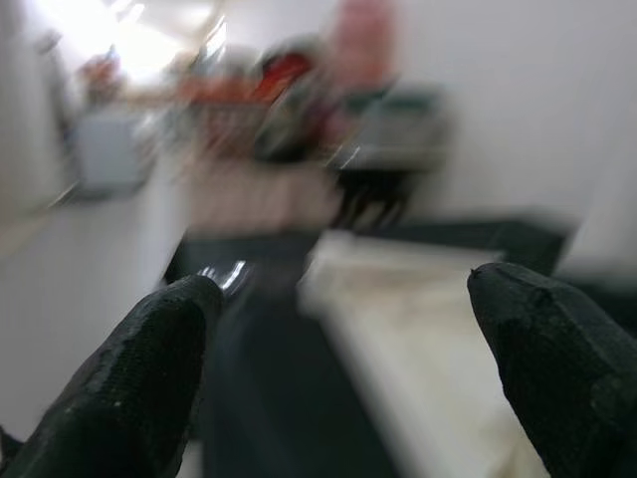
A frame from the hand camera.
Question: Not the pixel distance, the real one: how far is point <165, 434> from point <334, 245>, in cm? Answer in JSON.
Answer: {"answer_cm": 42.7}

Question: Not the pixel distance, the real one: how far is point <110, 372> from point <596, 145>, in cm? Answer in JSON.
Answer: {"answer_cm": 99.8}

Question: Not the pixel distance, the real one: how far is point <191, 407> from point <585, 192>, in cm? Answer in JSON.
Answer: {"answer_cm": 98.8}

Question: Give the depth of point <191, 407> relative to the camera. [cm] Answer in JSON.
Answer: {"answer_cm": 8.0}

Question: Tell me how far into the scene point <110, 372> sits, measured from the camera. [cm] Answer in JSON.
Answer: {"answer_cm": 6.2}

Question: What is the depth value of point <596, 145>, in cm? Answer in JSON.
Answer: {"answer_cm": 82.7}

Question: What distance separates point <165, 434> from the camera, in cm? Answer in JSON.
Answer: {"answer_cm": 6.9}

